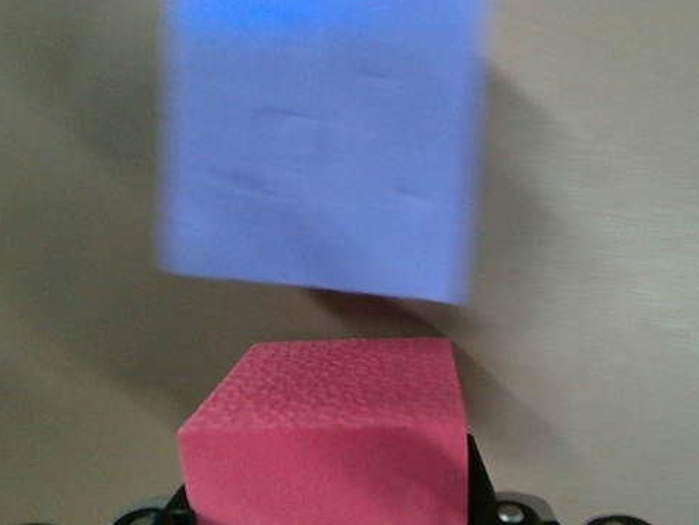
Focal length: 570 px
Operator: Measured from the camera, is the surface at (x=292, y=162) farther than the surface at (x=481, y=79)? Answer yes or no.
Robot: No
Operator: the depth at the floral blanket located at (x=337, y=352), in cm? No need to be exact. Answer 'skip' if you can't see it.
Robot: skip
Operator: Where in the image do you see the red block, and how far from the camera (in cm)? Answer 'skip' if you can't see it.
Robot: (x=328, y=461), 11 cm
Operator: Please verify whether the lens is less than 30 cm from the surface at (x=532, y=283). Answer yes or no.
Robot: Yes
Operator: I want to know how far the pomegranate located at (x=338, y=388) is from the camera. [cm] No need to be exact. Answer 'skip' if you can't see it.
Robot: skip
